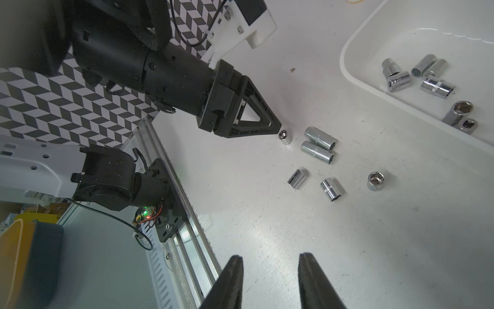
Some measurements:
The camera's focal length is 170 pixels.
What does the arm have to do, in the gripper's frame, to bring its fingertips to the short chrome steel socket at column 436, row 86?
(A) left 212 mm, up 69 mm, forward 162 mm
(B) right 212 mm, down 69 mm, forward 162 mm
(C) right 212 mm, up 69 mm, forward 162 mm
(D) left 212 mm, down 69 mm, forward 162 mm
(C)
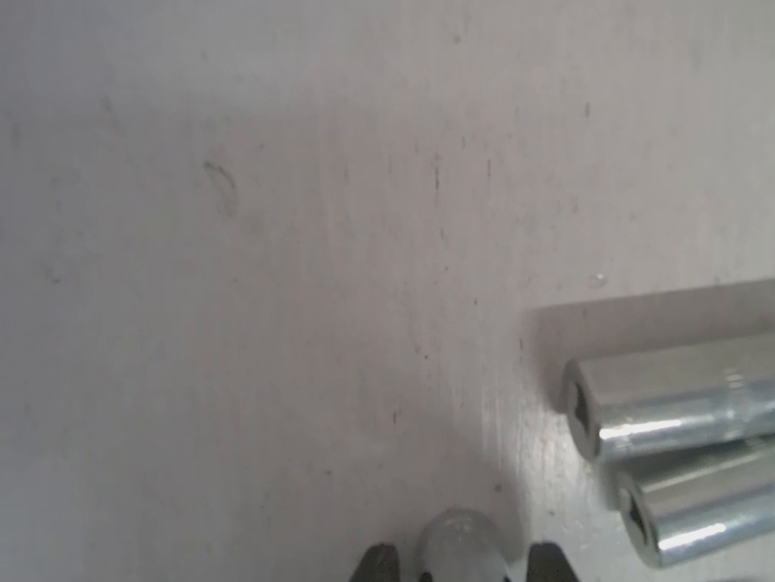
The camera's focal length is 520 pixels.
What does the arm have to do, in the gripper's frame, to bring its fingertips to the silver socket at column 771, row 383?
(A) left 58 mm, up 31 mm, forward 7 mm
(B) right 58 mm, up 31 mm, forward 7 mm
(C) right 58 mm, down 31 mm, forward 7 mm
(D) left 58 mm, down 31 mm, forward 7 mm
(B)
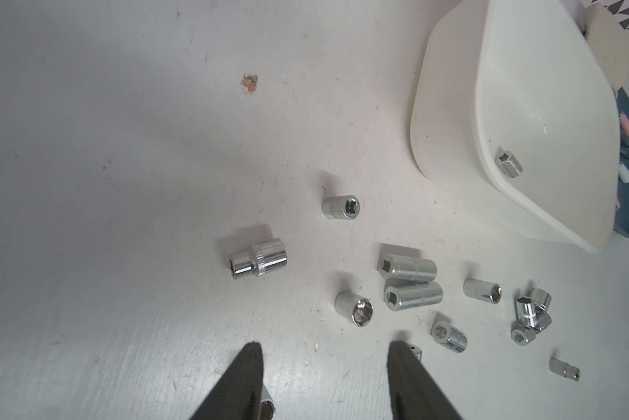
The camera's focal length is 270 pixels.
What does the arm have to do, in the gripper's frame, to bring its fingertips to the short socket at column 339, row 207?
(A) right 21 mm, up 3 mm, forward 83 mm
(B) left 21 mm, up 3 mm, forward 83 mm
(A)
